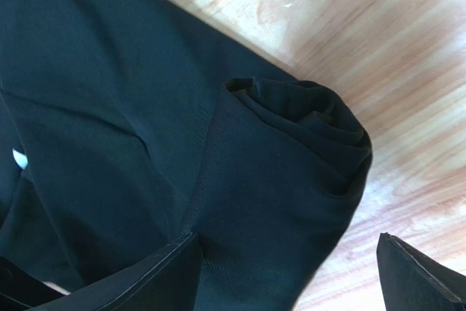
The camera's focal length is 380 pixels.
<question>Which side of the fingers is the black fabric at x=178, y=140 on, and how far over? Use a full sentence.</question>
<answer>The side-to-side move that centers the gripper on the black fabric is 2.3 inches to the left.</answer>
<question>Along the tool's pointing axis, how far past the tip is the black fabric? Use a full sentence.</question>
<answer>For the fingertips to be even with the black fabric, the arm must advance 2.7 inches.</answer>
